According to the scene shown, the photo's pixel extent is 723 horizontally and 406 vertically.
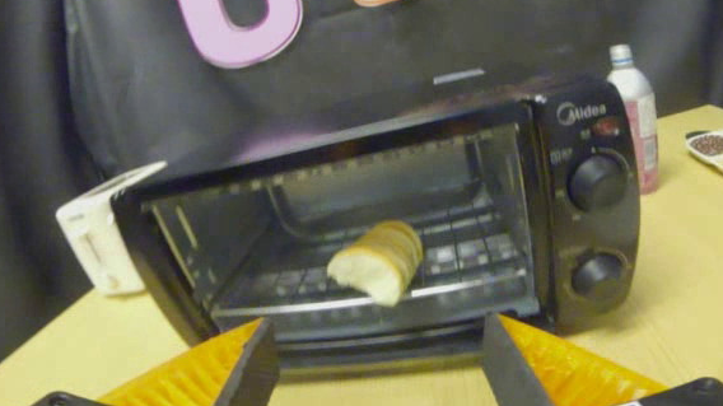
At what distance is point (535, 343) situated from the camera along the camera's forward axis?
120 millimetres

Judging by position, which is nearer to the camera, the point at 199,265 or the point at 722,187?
the point at 199,265

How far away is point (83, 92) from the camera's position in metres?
0.81

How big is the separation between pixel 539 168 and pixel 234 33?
0.67 metres

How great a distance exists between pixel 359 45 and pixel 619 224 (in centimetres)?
55.4

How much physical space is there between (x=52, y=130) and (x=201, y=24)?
0.47 metres

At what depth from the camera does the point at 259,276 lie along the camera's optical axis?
37.0cm

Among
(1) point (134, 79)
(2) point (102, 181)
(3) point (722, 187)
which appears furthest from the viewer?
(2) point (102, 181)

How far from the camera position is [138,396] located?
90mm

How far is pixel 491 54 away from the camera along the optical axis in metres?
0.61

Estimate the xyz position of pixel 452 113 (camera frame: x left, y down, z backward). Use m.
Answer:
(-0.048, -0.054, -0.214)

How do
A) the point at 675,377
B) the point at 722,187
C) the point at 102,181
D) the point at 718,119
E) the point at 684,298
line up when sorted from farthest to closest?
the point at 102,181 → the point at 718,119 → the point at 722,187 → the point at 684,298 → the point at 675,377

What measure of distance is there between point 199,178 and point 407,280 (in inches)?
6.68

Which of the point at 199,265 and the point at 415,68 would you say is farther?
the point at 415,68

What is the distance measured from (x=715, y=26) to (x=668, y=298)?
0.64 m

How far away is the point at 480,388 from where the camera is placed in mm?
271

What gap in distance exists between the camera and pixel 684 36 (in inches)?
20.21

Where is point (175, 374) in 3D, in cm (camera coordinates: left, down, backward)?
(5.5, 6.0, -10.6)

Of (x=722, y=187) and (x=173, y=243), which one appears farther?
(x=722, y=187)

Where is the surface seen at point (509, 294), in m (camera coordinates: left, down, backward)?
(-0.108, 0.080, -0.288)

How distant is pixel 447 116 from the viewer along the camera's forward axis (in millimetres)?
214

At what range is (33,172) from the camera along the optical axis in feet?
2.39

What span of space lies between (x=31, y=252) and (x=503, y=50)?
3.551 feet
